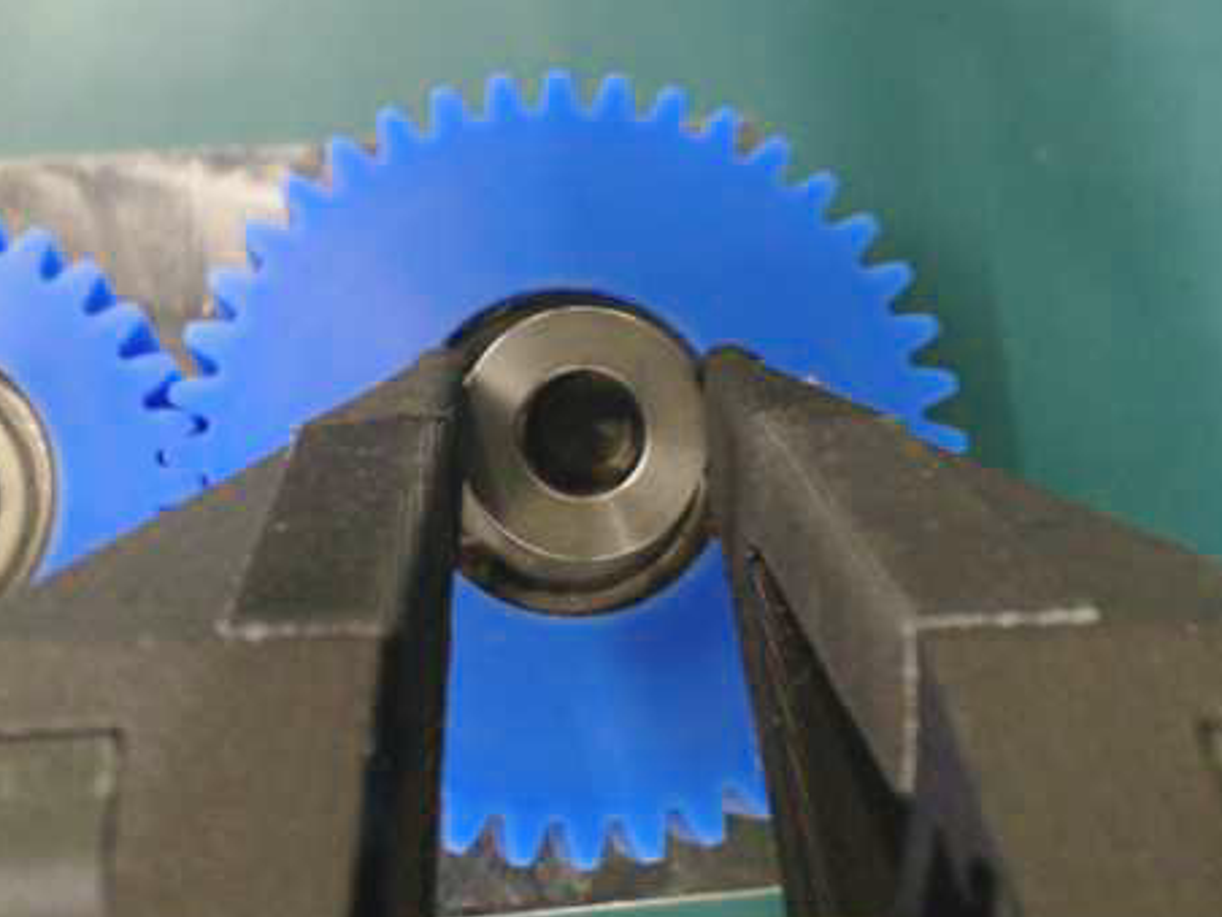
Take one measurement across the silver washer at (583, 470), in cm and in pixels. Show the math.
Physical size ≈ 3.2 cm
Endpoints: (583, 304), (583, 612)
Apparent size = 612 - 304 = 308 px
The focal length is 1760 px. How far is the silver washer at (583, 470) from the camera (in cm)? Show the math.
Distance from the camera = focal length * physical size / apparent size = 1760 * 3.2 / 308 = 18.3 cm
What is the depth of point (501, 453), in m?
0.181
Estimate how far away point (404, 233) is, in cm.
18.8
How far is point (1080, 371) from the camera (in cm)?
26.0
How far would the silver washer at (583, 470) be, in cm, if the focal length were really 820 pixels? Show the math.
Distance from the camera = focal length * physical size / apparent size = 820 * 3.2 / 308 = 8.5 cm
